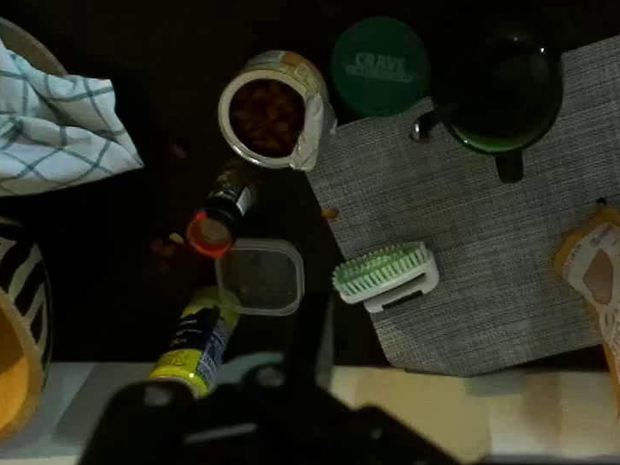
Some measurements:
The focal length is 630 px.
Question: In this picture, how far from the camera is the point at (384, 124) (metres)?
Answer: Around 0.581 metres.

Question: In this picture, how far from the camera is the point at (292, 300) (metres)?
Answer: Around 0.691 metres.

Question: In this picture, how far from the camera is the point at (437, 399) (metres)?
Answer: Around 0.709 metres.

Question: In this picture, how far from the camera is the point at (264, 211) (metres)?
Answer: Around 0.652 metres.

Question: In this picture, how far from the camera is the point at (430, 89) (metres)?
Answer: Around 0.556 metres.

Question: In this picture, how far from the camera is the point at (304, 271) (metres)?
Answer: Around 0.683 metres.

